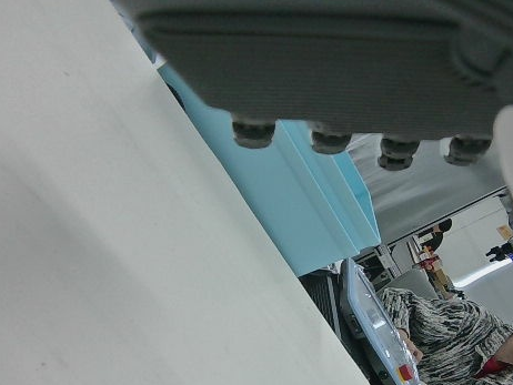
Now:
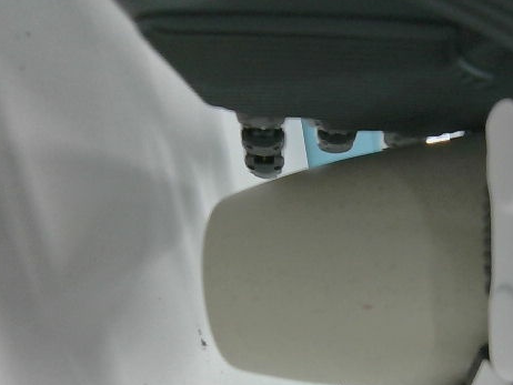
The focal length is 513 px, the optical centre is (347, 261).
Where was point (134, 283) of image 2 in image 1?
out of view
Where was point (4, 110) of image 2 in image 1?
out of view
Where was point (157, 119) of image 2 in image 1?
[191, 366]
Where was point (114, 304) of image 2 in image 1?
out of view
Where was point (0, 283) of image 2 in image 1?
out of view
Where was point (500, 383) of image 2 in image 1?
on the gripper
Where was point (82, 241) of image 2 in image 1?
out of view
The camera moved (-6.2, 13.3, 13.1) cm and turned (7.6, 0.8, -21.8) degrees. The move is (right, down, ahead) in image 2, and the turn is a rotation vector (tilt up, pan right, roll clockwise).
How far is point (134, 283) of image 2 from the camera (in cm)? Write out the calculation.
Match in image 1: out of view, so can't triangulate
Estimated depth ≈ 18.9 cm
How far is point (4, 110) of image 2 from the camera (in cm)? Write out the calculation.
Match in image 1: out of view, so can't triangulate
Estimated depth ≈ 13.5 cm
